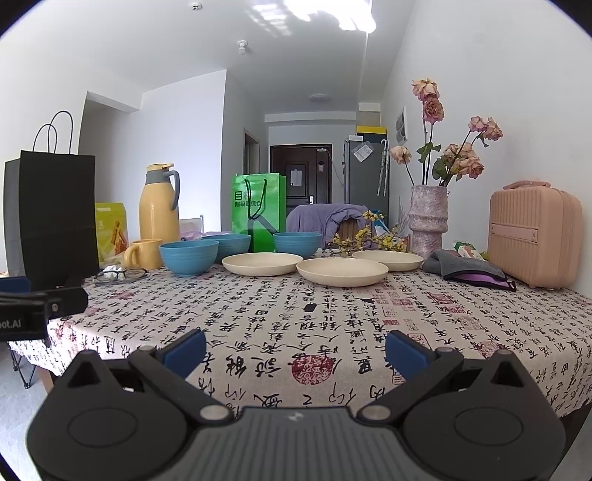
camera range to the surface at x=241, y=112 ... 3.43m.
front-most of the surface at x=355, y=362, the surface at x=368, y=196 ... The surface at x=355, y=362.
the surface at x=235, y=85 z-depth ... 3.07m.
